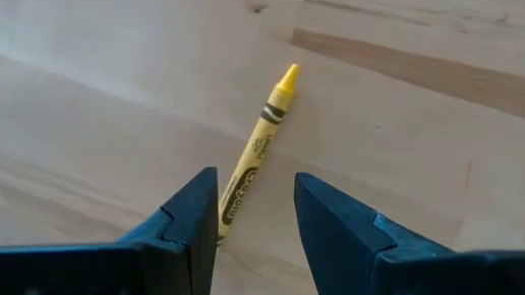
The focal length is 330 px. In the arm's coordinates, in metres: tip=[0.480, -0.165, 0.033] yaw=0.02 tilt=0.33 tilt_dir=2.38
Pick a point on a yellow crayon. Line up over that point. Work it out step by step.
Yellow crayon: pixel (279, 102)
Where the gripper would land: (276, 159)
Offset right in the image ≈ 0.000 m
Offset up in the image ≈ 0.025 m
Image right, in the arm's axes = (cos(yaw), sin(yaw)) = (cos(0.02), sin(0.02)) = (1.000, 0.020)
Image up, in the arm's axes = (-sin(yaw), cos(yaw)) = (-0.020, 1.000)
Move = offset right × image right + offset up × image up = 0.000 × (1.000, 0.020) + 0.025 × (-0.020, 1.000) = (-0.001, 0.025) m
New position = tip + move = (0.480, -0.165) + (-0.001, 0.025) = (0.479, -0.140) m
Length of the move = √((-0.001)² + 0.025²) = 0.025 m
Lined up before moving (within 0.02 m)? 0.025 ≥ 0.02, so no
